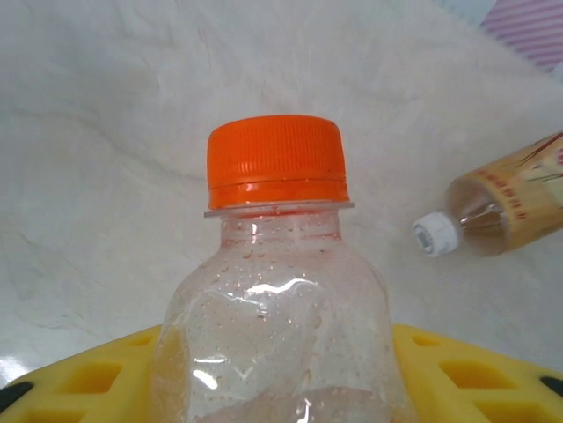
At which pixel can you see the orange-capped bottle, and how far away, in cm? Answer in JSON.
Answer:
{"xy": [274, 264], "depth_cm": 7.5}

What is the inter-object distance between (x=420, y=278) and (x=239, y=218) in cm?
23.5

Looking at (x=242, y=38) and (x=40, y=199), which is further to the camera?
(x=242, y=38)

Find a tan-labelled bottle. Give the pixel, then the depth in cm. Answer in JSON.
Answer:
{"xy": [510, 198], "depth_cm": 23.4}

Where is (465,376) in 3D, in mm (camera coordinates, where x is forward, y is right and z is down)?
(70, 38, 33)

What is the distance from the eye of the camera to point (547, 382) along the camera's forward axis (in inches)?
2.39

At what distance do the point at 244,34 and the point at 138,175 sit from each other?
0.180m

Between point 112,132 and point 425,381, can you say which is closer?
point 425,381

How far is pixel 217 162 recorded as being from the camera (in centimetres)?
8.5

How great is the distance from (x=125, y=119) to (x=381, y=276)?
264mm

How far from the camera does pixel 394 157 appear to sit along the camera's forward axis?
30.8 centimetres

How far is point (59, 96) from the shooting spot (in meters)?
0.322

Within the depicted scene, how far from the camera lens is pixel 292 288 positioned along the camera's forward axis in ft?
0.235

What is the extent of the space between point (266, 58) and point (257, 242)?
0.306 m

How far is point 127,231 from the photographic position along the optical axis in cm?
28.2

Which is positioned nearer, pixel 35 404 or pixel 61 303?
pixel 35 404

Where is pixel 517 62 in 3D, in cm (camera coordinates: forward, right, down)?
(34.6, 24.3, -15.2)

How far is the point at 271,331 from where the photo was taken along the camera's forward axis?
6.8 centimetres

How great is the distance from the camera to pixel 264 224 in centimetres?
7.9
